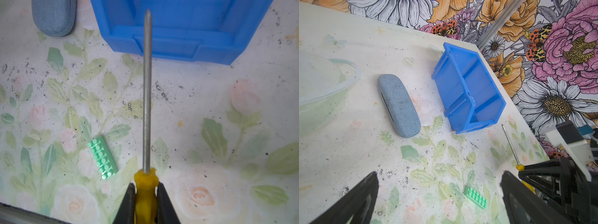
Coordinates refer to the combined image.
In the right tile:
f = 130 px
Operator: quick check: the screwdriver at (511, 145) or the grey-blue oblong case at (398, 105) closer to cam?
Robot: The grey-blue oblong case
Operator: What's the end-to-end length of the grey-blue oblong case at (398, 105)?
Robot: 161mm
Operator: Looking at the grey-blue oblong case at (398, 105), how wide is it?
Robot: 61mm
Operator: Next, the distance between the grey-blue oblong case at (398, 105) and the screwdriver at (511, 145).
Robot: 429mm
